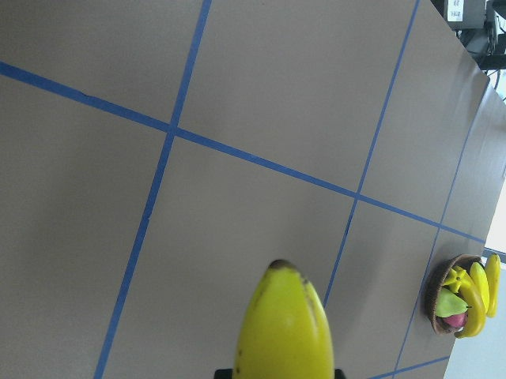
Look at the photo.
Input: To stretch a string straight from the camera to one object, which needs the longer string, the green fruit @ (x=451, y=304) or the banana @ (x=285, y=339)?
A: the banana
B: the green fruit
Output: B: the green fruit
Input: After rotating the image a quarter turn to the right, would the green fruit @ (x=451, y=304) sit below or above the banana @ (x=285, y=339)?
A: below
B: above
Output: A: below
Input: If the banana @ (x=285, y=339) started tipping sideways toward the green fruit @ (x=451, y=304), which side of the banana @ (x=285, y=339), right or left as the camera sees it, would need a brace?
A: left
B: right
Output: B: right
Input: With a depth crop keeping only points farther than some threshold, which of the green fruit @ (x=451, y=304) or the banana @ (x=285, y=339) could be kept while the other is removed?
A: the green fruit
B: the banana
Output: A: the green fruit
